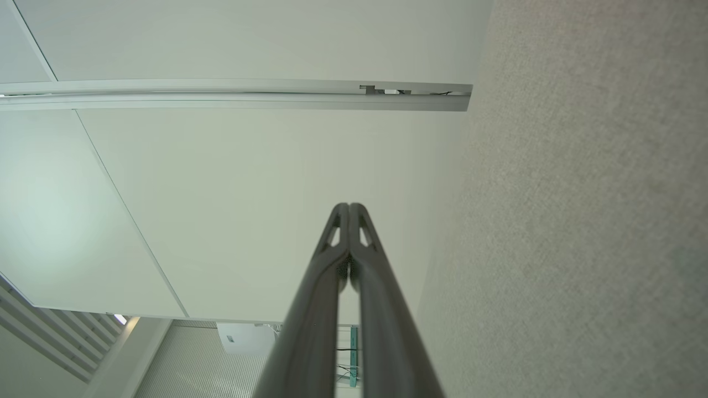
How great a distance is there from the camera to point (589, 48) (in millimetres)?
151

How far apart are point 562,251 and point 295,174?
2.184 feet

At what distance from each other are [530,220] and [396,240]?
70.1 cm

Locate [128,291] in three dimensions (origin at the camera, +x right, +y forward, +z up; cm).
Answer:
(-92.9, 108.9, -39.9)

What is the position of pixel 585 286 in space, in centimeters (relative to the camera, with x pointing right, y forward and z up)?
(13.5, 15.2, -5.3)

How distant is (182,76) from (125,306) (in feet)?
3.687

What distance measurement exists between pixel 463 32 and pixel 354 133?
0.318 metres

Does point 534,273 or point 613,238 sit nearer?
point 613,238

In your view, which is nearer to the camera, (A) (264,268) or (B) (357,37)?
(B) (357,37)

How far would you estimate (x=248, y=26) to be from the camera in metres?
0.551

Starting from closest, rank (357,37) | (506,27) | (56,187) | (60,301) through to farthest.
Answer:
(506,27) < (357,37) < (56,187) < (60,301)

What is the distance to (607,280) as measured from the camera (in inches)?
5.45

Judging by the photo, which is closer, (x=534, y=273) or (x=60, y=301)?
(x=534, y=273)

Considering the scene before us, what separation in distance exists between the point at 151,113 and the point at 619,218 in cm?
85.9

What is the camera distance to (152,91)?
643 mm

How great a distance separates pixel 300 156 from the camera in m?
0.727

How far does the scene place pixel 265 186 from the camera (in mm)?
783

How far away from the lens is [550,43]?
18.5cm

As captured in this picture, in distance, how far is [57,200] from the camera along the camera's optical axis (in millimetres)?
835

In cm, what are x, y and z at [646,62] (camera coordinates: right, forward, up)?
(13.8, 11.9, 6.2)

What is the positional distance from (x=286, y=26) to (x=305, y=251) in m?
0.666

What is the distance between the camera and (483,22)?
536 mm

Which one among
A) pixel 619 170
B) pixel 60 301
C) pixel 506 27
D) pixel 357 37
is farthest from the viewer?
pixel 60 301
